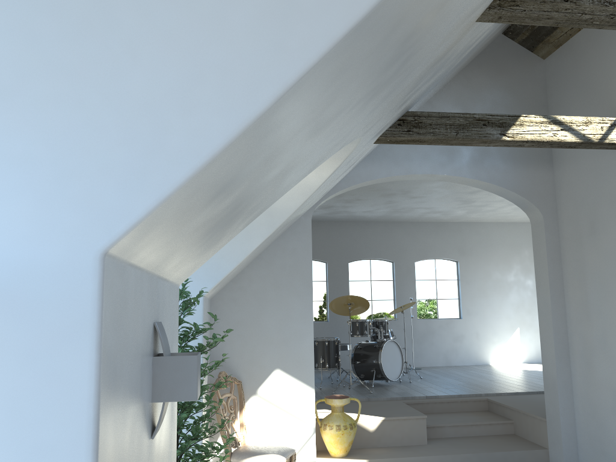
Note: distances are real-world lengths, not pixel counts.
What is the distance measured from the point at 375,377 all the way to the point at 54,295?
306 inches

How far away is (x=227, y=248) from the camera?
4.11 metres

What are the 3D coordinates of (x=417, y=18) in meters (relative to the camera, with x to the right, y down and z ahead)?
(0.29, -0.56, 1.41)

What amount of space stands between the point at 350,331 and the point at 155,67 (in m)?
7.65

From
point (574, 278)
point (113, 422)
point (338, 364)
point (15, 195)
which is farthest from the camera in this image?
point (338, 364)

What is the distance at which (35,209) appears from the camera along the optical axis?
37.4 inches

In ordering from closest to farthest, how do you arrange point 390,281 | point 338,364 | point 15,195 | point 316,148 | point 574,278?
point 15,195
point 316,148
point 574,278
point 338,364
point 390,281

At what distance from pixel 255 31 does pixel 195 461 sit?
9.74 feet

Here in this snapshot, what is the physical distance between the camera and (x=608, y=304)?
508 centimetres

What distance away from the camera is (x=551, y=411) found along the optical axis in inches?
225

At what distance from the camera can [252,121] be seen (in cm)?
100

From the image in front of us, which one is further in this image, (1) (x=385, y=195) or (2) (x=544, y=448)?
(1) (x=385, y=195)

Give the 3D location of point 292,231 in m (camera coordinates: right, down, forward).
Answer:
(-0.16, 0.01, 5.45)

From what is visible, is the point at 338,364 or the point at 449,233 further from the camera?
the point at 449,233

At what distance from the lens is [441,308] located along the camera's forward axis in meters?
11.0

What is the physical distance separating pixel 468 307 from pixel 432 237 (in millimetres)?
1600

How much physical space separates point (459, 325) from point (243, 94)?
1063cm

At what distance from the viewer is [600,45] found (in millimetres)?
5204

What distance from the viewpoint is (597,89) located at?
5245mm

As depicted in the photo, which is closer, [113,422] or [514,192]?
[113,422]

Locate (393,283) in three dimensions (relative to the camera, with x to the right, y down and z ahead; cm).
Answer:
(174, 107, 1092)

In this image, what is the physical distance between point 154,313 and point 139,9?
906 mm

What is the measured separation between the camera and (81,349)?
0.93 metres
